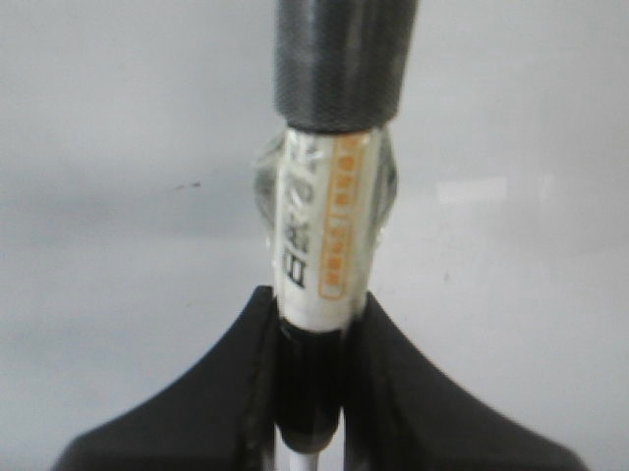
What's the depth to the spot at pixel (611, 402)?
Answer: 26.1 cm
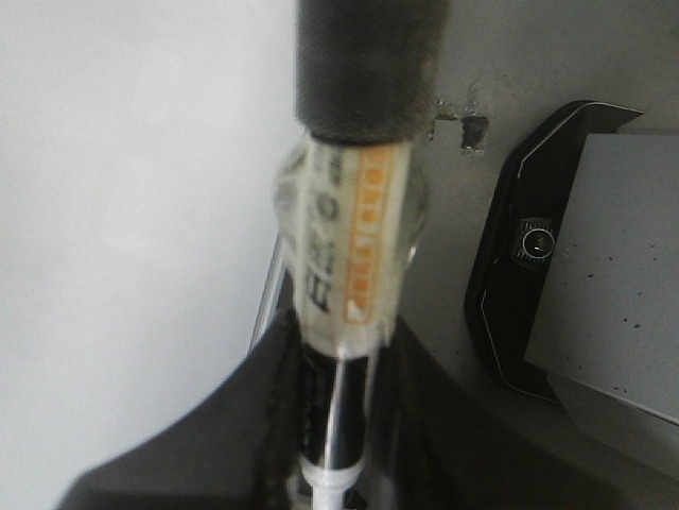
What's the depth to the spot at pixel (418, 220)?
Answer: 8.9 cm
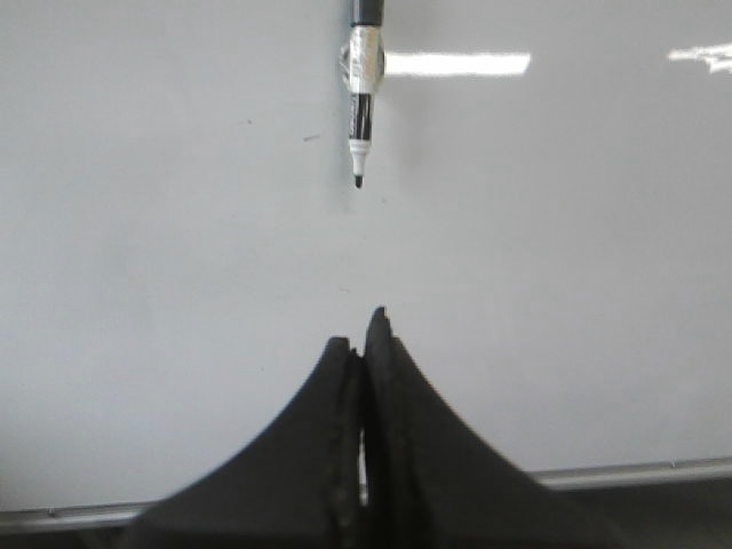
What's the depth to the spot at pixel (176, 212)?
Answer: 38.1 cm
